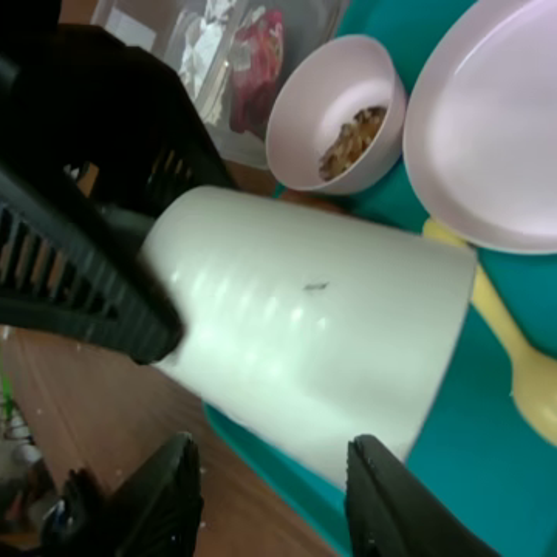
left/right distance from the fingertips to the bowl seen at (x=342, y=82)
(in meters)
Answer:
That's 0.054 meters to the right.
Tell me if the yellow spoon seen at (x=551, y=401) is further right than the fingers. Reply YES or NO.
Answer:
YES
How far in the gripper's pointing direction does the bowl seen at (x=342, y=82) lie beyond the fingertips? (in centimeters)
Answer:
Something like 35.4 centimeters.
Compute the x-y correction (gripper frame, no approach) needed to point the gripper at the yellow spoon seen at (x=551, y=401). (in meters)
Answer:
Move the gripper 0.143 meters to the right and 0.094 meters down.
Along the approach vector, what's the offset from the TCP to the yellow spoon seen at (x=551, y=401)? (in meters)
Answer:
0.136 meters or so.
